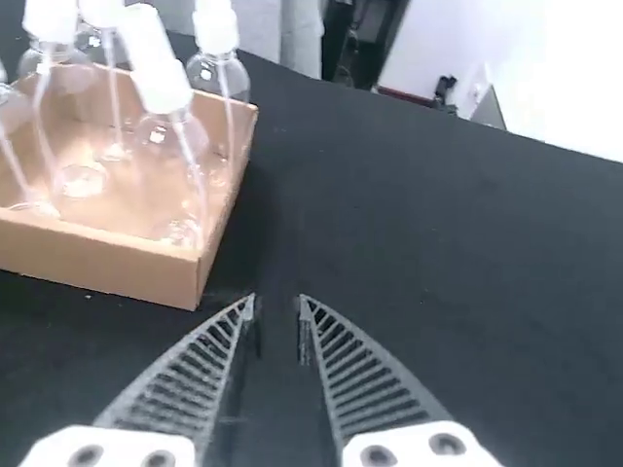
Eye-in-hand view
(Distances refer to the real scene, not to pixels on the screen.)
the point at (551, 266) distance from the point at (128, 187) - 307 mm
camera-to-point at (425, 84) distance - 1561 mm
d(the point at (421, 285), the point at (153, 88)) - 200 mm
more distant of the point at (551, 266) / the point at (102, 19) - the point at (551, 266)
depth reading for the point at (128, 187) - 306 mm
